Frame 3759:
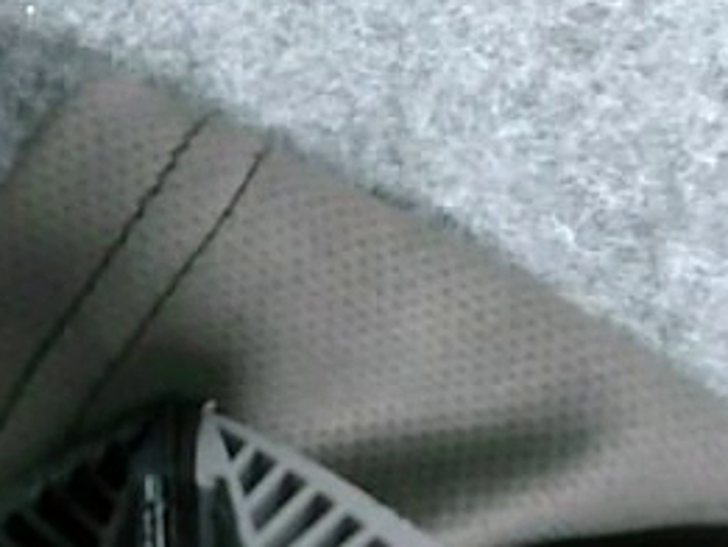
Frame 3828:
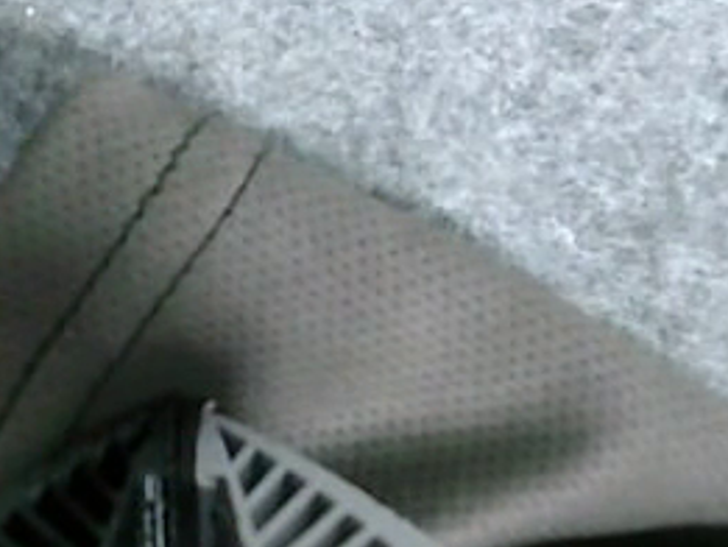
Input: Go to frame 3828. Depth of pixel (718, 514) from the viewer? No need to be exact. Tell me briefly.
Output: The distance from the camera to pixel (718, 514) is 144 millimeters.
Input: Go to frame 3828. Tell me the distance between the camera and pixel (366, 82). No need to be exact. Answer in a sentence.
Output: Relative to the camera, pixel (366, 82) sits at a depth of 149 millimeters.
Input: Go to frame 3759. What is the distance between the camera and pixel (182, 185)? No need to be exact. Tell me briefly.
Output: Pixel (182, 185) lies at roughly 131 millimeters from the camera.
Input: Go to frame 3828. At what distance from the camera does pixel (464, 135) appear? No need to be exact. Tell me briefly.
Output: Pixel (464, 135) appears at a camera distance of 152 millimeters.
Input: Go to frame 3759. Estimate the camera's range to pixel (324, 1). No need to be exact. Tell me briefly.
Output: The camera sees pixel (324, 1) at a depth of 147 millimeters.
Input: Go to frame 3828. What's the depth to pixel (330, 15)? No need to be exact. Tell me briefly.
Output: Pixel (330, 15) has a depth from the camera of 148 millimeters.
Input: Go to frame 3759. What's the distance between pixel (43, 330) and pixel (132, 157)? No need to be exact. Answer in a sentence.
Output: The segment joining pixel (43, 330) and pixel (132, 157) has a length of 20 millimeters.
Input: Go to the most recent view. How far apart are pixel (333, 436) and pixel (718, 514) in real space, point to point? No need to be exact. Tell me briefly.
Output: As the crow flies, pixel (333, 436) to pixel (718, 514) is 44 millimeters.
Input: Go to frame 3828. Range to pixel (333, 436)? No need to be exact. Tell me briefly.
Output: The image puts pixel (333, 436) at a depth of 134 millimeters.
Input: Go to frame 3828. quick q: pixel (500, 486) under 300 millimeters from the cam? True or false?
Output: true
